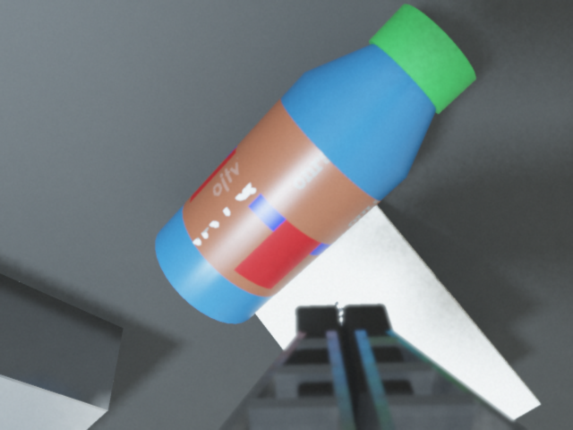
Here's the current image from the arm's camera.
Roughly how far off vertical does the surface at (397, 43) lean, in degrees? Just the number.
30
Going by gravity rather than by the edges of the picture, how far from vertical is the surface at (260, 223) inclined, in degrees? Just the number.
64
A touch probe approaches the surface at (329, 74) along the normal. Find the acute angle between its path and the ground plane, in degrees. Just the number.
11
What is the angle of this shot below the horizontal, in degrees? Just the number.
55
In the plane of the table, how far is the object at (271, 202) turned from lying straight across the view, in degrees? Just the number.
46
